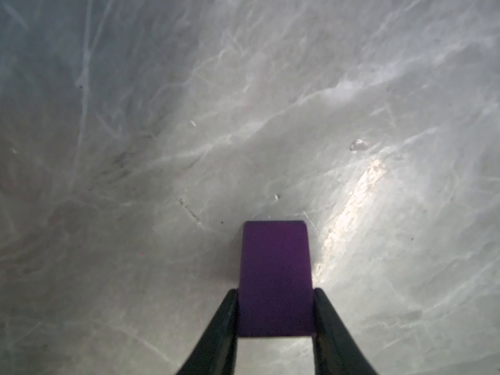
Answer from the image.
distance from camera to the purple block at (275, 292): 8.5 cm
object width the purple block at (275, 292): 2.9 cm
